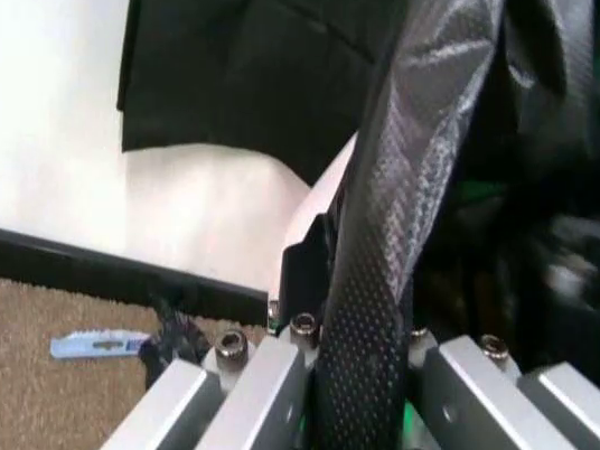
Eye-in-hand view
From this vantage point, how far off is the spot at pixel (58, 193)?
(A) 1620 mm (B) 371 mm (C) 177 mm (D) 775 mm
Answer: B
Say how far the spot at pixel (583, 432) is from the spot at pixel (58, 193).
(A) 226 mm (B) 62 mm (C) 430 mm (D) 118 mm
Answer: C
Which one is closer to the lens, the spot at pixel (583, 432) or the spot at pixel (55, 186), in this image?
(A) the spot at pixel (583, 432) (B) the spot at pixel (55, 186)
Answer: A
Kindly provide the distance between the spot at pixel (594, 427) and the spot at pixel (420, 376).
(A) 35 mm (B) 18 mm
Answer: A
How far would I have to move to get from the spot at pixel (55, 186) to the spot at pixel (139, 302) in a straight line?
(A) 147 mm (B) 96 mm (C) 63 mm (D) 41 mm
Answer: A
